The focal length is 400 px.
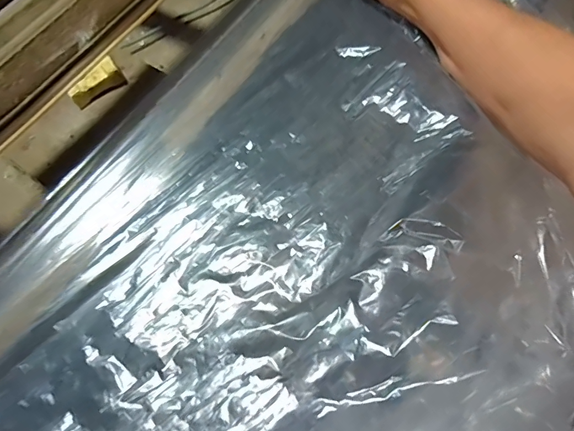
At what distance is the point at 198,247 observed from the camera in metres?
0.326

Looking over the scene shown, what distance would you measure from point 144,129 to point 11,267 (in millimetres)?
150

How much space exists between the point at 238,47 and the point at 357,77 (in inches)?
4.80

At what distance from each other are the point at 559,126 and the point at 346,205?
0.165 metres

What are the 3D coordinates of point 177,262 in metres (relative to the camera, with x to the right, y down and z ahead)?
(-0.087, 0.038, 0.324)

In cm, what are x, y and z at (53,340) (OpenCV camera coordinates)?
(-17.4, 9.3, 30.4)

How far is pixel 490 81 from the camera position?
1.060ft

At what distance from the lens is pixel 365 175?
33.9 cm

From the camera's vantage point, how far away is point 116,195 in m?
0.338

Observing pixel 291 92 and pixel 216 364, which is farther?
pixel 291 92

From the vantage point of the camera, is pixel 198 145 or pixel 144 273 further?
pixel 198 145

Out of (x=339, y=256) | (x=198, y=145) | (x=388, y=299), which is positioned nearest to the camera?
(x=388, y=299)

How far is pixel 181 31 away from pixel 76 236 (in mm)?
238

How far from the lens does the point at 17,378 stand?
0.297m

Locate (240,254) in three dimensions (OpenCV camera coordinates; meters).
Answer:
(-0.037, 0.031, 0.322)

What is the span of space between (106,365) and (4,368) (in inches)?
2.98

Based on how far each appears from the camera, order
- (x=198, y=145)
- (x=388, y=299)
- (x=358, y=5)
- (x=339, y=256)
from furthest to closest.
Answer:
(x=358, y=5)
(x=198, y=145)
(x=339, y=256)
(x=388, y=299)

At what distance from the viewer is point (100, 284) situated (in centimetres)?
31.6

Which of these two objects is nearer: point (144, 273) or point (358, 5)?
point (144, 273)

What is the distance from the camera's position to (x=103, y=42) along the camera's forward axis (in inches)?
11.64

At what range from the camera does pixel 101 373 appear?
0.972ft

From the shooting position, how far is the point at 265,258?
0.320 m

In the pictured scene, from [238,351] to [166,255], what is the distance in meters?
0.096
